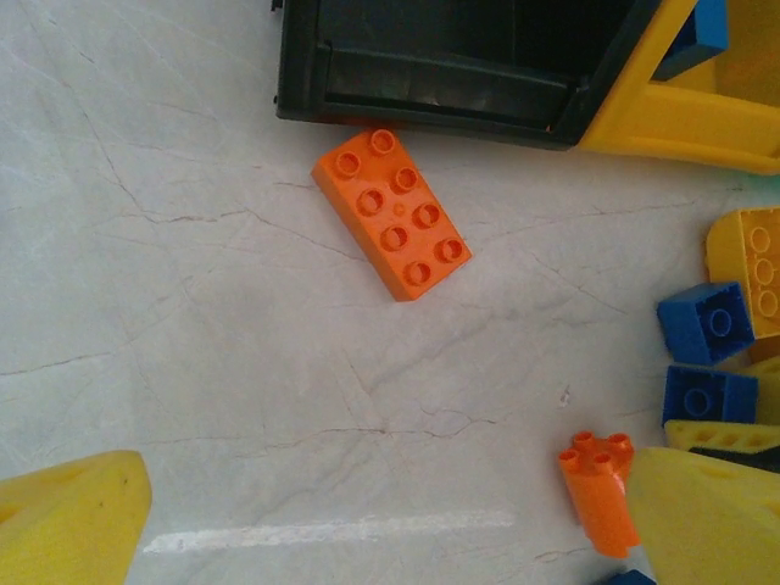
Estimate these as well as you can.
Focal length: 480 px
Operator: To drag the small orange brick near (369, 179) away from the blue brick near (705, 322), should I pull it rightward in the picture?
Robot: No.
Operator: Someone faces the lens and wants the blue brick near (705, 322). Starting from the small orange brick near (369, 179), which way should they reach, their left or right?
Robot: Left.
